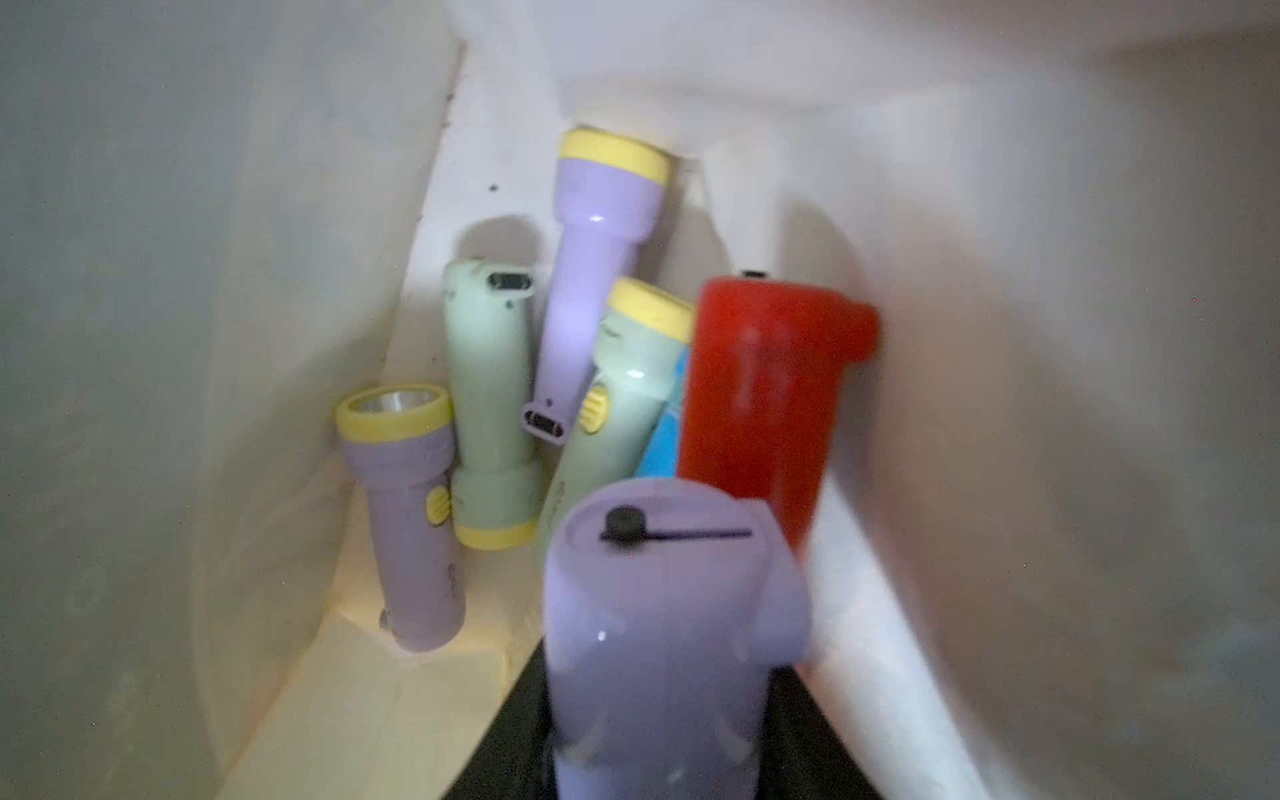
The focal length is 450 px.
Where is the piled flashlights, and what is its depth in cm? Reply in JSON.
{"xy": [491, 407], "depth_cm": 18.0}
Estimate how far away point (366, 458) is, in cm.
17.4
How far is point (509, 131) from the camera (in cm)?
16.9
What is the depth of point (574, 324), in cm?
17.0
